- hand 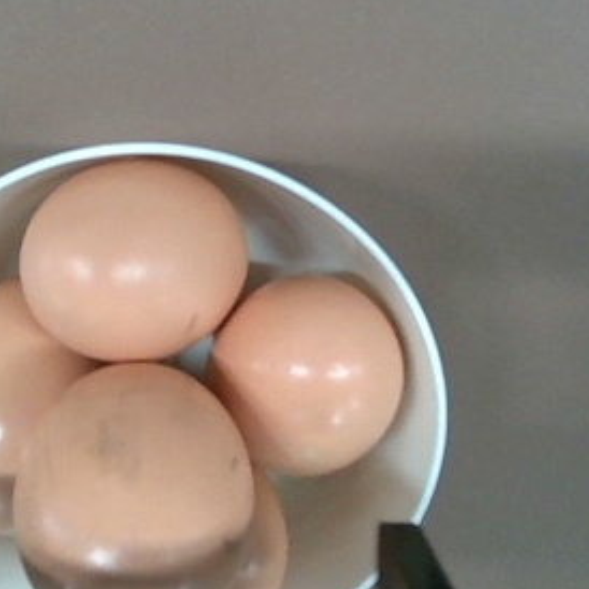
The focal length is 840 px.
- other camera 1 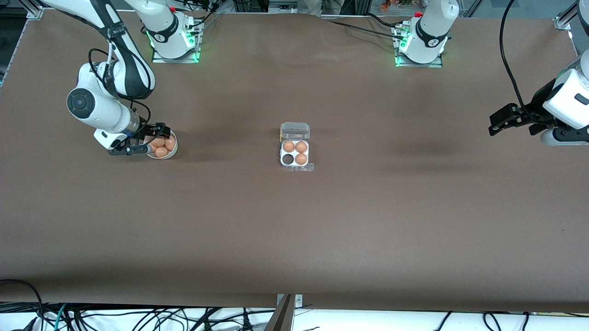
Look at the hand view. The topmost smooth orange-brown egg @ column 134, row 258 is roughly 1.7 inches across.
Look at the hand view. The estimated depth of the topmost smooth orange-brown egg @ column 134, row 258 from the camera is 5.9 inches.
